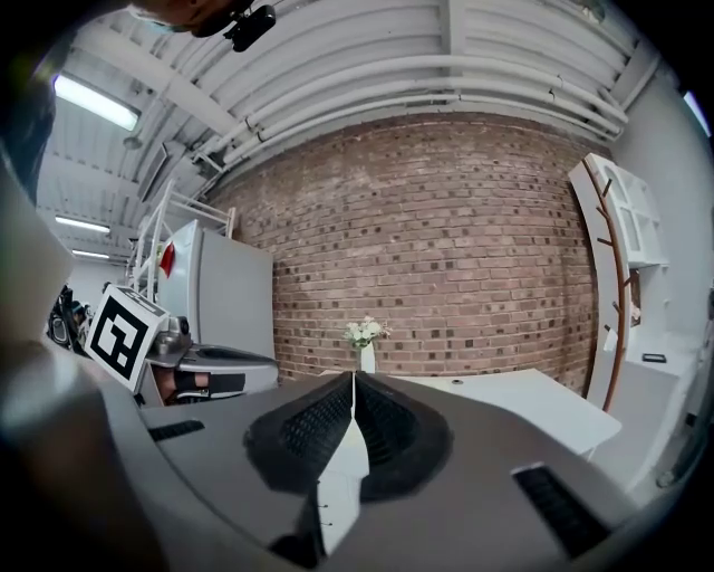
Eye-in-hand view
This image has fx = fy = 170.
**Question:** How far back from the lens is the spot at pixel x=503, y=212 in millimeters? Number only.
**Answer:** 715

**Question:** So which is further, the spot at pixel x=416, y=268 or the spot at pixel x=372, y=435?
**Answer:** spot at pixel x=416, y=268

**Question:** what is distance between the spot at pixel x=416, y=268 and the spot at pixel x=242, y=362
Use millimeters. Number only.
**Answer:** 843

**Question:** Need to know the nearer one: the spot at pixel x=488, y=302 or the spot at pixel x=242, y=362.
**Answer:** spot at pixel x=242, y=362

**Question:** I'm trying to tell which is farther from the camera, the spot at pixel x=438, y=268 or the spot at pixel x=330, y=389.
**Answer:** spot at pixel x=438, y=268

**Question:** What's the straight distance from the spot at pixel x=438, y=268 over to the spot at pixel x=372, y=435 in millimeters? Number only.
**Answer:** 868

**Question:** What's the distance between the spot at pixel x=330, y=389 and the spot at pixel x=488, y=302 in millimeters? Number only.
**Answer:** 947

